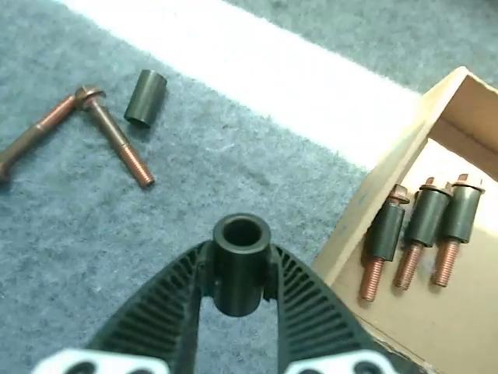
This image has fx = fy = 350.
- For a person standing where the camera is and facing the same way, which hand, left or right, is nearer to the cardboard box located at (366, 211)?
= right
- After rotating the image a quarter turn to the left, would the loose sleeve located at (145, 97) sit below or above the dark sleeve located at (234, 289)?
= below
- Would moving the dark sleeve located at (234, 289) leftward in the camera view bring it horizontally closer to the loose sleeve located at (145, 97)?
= yes
